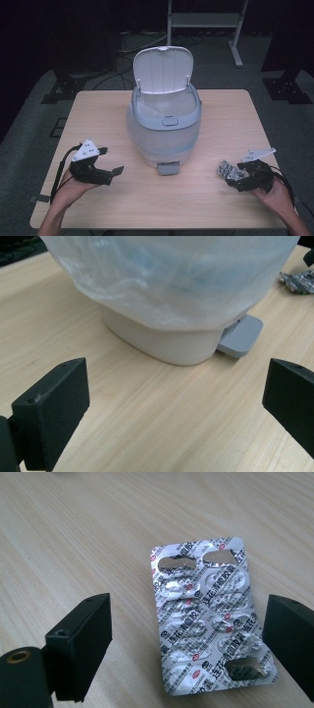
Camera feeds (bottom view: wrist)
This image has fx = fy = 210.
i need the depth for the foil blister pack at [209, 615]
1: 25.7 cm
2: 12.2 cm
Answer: 2
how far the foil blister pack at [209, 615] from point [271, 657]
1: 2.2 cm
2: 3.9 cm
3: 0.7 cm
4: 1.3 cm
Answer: 2
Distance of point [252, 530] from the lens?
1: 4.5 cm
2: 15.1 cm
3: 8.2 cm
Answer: 2
